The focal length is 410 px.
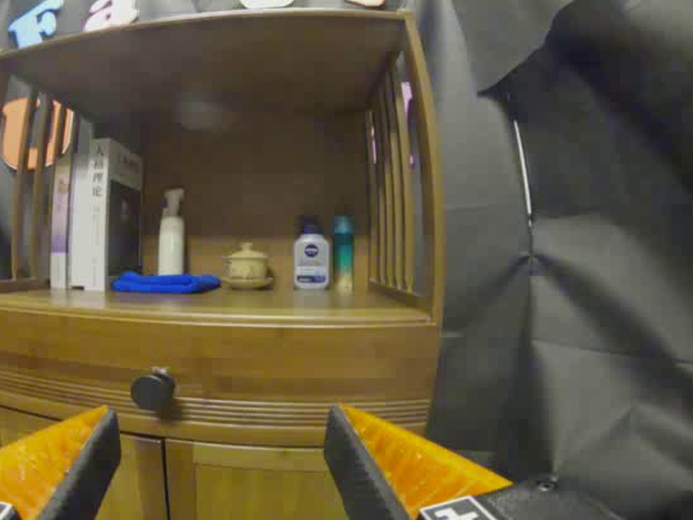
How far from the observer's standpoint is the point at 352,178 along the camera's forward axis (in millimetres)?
742

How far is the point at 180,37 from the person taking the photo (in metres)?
0.416

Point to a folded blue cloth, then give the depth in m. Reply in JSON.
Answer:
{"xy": [165, 282], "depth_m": 0.567}

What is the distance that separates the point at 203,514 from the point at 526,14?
1.318m

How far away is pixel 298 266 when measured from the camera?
2.295ft

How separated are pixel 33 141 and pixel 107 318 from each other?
0.816 meters

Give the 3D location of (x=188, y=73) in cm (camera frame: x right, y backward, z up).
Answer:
(-21.7, -51.8, 32.0)

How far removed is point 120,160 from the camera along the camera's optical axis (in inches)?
23.08

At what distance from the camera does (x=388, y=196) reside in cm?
58.5

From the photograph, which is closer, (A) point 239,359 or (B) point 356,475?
(B) point 356,475

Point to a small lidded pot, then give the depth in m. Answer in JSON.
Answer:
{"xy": [246, 266], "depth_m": 0.647}

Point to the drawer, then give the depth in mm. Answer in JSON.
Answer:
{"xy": [197, 376], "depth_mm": 362}

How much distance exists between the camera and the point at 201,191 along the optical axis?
0.710m

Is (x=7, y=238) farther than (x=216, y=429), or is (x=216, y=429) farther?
(x=7, y=238)

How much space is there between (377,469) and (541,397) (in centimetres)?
93.7

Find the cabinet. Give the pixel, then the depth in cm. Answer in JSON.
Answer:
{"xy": [197, 450], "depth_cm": 36.4}

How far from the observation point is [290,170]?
729mm

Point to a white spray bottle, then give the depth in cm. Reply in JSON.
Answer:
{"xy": [171, 233], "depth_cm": 65.9}

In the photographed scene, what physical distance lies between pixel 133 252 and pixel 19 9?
1.494 metres

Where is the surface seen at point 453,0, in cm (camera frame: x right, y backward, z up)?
(43.0, -104.8, 93.8)

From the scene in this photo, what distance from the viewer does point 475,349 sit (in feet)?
3.368

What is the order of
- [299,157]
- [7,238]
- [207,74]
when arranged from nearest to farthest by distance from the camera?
[207,74] < [299,157] < [7,238]

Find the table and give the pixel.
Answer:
(286, 303)
